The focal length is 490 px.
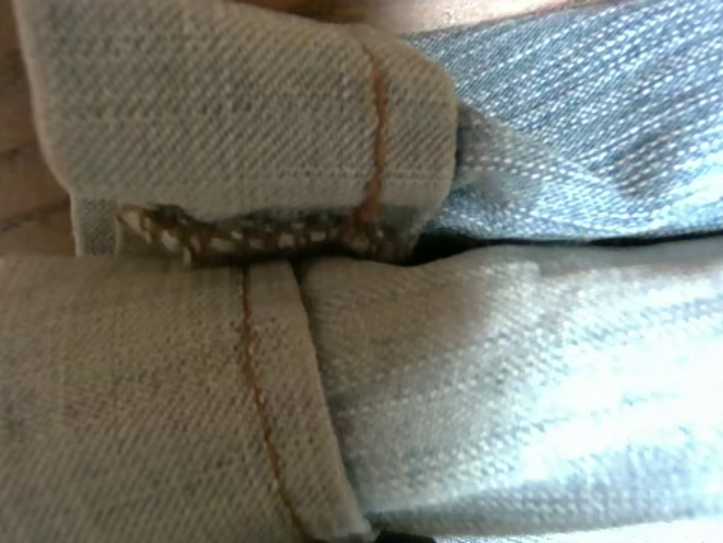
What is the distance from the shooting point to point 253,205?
61mm

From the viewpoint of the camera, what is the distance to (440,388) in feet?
0.202

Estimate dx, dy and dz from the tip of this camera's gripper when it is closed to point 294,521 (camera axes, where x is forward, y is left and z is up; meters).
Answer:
(-0.039, 0.002, 0.005)

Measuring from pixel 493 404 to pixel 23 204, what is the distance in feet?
0.236

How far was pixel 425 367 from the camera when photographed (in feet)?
0.201

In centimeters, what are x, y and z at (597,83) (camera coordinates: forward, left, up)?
(6.6, -3.1, 2.5)

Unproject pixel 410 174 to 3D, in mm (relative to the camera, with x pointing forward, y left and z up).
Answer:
(63, -6, 12)

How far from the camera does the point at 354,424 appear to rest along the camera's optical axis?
6.0cm

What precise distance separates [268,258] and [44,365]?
30 millimetres

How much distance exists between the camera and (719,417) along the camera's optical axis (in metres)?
0.069

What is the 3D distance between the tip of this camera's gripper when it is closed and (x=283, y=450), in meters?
0.040

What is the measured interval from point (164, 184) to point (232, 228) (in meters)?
0.011

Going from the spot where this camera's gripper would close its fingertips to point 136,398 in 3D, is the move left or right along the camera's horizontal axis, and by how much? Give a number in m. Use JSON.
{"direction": "left", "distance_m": 0.021}

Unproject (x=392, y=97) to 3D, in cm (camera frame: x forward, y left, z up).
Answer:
(5.9, -0.4, 2.1)

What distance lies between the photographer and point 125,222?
0.064m

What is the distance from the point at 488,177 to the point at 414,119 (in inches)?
0.52

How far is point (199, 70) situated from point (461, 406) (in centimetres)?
5.0

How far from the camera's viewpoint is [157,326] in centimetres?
6.0

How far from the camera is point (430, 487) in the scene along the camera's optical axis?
62mm

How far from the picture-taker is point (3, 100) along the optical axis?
0.207 ft

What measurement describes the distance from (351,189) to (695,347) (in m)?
0.050
